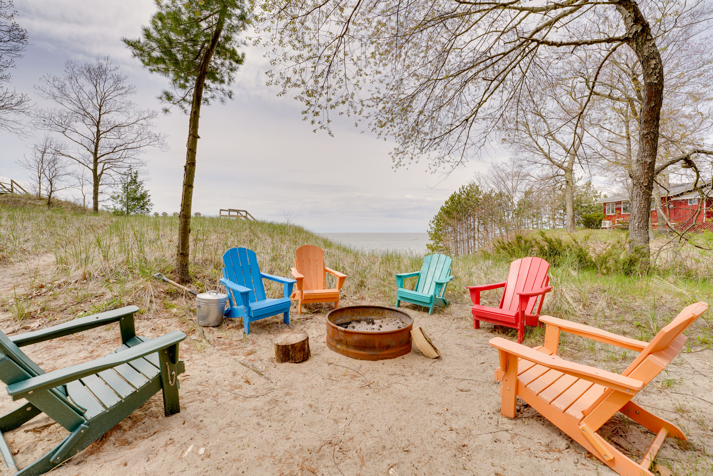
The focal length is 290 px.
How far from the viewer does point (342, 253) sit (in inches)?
305

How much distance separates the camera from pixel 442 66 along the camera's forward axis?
4.97 meters

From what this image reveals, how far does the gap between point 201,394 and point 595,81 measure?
7.94m

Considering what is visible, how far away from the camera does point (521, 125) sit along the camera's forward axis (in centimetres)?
637

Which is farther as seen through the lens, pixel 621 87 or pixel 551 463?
pixel 621 87

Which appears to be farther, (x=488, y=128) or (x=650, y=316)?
(x=488, y=128)

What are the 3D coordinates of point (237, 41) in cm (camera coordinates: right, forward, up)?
(-188, 457, 310)

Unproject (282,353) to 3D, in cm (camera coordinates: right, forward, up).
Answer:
(-69, 269, -107)

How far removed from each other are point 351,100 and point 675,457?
14.7 feet

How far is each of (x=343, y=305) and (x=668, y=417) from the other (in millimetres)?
3646

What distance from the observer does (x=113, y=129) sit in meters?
13.1

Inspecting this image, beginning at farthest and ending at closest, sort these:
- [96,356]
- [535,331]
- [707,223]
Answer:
[707,223], [535,331], [96,356]

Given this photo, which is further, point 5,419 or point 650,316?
point 650,316

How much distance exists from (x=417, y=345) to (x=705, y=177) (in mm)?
11981

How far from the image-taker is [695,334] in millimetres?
3154

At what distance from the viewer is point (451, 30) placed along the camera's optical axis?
186 inches

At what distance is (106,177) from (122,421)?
16182 millimetres

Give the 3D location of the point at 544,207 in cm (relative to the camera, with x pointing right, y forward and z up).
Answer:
(914, 1407, 147)

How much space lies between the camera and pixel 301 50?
3789 mm

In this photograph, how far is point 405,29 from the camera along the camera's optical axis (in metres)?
4.28

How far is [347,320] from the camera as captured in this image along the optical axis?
11.1 ft

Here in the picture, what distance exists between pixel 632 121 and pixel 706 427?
1366cm

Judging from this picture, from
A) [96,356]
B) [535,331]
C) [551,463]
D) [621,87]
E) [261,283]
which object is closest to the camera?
[551,463]
